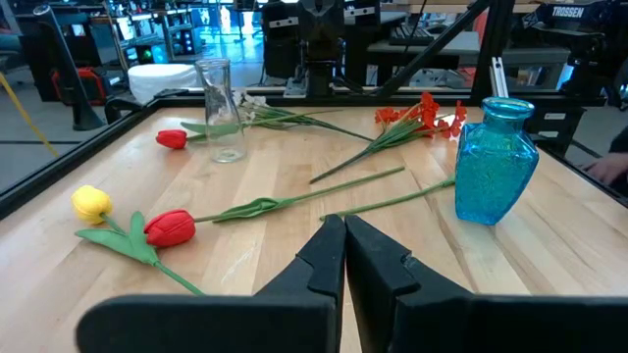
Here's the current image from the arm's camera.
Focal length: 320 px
<question>In a left-to-right scan of the image, is the yellow tulip at (90,200) met after or before the midpoint? Format: JSON</question>
<answer>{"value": "before"}</answer>
<question>Would sliding the blue vase rightward in the image start closing the horizontal gap to the red tulip at (171,229)? Format: JSON</question>
<answer>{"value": "no"}</answer>
<question>After a quarter turn clockwise of the image, which of the red tulip at (171,229) or the blue vase lies closer to the left edge? Format: JSON</question>
<answer>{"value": "the red tulip"}</answer>
<question>Seen through the front of a slide of this image, which side holds the blue vase, left or right? Format: JSON</question>
<answer>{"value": "right"}</answer>
<question>Which half of a non-mirrored copy of this photo contains the red tulip at (171,229), right or left? Format: JSON</question>
<answer>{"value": "left"}</answer>
